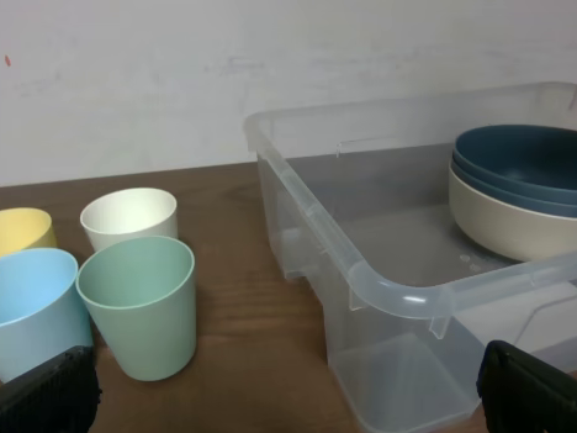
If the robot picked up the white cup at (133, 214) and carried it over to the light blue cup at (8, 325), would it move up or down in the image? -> down
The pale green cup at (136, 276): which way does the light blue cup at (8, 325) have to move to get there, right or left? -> right
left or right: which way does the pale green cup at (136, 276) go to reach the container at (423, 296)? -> right
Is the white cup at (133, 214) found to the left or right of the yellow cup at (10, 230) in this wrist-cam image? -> right
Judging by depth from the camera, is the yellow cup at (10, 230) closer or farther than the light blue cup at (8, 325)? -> farther
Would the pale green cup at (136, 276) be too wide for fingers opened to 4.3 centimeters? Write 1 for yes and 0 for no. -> 1
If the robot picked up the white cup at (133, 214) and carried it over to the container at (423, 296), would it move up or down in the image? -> down
